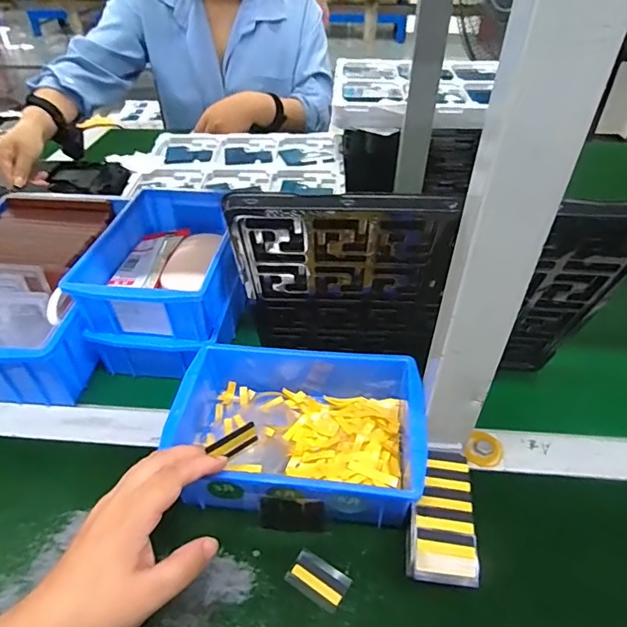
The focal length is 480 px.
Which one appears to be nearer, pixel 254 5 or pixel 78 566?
pixel 78 566

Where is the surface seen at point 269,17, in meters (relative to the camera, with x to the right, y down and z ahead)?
(-0.088, -0.599, 0.977)

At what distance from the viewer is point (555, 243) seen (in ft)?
1.110

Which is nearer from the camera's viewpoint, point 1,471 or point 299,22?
point 1,471

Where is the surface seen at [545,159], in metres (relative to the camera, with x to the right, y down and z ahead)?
(0.115, -0.076, 0.238)

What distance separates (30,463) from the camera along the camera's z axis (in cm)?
41.6

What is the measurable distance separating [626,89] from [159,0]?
7.055 ft

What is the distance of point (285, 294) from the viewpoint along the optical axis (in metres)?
0.409

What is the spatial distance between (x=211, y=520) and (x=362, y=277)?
23.0cm

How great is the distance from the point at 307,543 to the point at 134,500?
0.142m

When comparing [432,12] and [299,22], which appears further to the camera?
[299,22]

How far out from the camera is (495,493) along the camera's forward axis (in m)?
0.380

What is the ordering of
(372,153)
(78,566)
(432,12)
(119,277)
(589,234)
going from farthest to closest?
1. (372,153)
2. (432,12)
3. (119,277)
4. (589,234)
5. (78,566)

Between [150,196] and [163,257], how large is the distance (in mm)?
106

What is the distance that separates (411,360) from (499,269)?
0.150m

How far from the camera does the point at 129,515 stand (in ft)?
0.936

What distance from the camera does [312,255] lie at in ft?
1.175

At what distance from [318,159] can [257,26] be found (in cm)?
42.1

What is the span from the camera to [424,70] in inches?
24.30

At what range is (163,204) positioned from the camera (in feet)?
1.876

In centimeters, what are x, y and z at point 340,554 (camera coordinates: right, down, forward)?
(2.1, 18.3, 35.8)

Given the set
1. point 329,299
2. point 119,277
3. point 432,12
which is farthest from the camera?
point 432,12

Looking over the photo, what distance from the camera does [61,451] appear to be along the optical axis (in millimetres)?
420
